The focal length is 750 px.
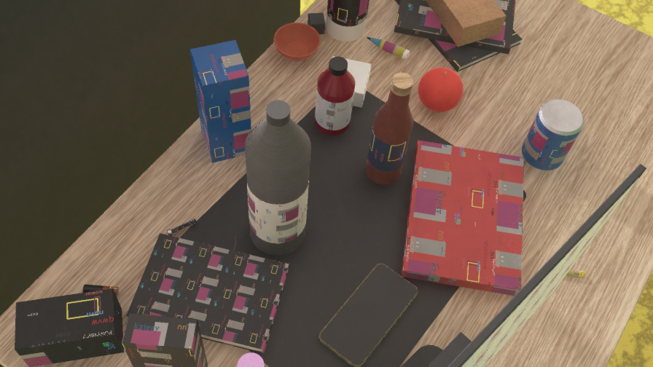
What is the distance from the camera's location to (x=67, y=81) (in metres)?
1.364

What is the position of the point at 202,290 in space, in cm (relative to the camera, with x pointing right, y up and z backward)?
(-18.4, -15.8, -111.3)

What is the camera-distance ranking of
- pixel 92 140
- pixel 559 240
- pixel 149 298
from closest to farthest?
1. pixel 149 298
2. pixel 559 240
3. pixel 92 140

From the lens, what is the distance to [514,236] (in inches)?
46.70

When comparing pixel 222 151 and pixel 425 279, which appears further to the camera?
pixel 222 151

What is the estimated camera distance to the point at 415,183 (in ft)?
4.032

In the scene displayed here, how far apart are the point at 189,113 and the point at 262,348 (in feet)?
2.925

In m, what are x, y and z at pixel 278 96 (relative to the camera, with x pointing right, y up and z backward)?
(-0.085, 0.155, -1.342)

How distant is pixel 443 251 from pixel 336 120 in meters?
0.286

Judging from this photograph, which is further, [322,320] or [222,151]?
[222,151]

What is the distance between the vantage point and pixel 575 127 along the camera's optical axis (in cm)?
120.2

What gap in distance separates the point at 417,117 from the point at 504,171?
0.607 feet

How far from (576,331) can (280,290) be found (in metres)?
0.449

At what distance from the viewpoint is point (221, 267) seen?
3.722 feet

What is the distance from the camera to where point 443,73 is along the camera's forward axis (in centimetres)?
129.6

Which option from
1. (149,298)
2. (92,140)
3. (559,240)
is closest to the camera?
(149,298)

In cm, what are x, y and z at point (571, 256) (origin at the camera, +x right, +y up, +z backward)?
(26.3, -7.9, -80.8)

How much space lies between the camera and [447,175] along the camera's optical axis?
1241mm

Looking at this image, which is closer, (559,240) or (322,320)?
(322,320)

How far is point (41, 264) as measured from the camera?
1.606 meters

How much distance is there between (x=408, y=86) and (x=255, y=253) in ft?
1.151

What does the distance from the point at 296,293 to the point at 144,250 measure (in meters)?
0.245

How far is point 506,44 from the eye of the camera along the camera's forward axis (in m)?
1.404
